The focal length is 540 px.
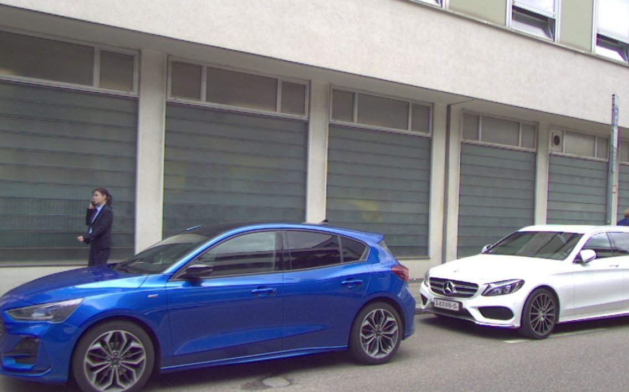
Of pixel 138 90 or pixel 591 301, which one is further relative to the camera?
pixel 138 90

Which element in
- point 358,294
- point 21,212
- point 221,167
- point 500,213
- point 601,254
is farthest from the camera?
point 500,213

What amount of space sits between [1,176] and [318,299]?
536 centimetres

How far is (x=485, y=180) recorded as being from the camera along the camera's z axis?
1378 centimetres

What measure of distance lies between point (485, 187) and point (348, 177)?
14.1ft

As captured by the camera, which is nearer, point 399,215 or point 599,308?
point 599,308

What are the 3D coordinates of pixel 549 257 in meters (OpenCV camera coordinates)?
(3.24, 0.83, 7.85)

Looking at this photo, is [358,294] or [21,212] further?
[21,212]

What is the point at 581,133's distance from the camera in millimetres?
16086

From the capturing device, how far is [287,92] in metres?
10.7

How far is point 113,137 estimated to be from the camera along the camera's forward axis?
8700 mm

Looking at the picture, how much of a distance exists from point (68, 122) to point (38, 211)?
1406 mm

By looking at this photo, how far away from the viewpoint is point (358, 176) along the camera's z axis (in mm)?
11525

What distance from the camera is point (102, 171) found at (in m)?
8.57

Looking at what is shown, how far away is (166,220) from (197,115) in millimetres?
1852

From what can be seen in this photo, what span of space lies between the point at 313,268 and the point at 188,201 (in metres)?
4.53

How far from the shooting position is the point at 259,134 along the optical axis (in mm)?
10204

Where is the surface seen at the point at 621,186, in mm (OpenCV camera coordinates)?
(9336, -270, 17526)

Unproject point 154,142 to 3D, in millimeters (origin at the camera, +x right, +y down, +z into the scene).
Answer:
(-2678, -870, 8942)

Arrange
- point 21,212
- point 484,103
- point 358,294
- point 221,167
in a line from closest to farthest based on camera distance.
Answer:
point 358,294 → point 21,212 → point 221,167 → point 484,103

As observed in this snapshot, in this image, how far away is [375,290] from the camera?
5746 millimetres

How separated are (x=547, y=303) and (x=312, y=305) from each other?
3730 mm

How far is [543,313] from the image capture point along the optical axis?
750 centimetres
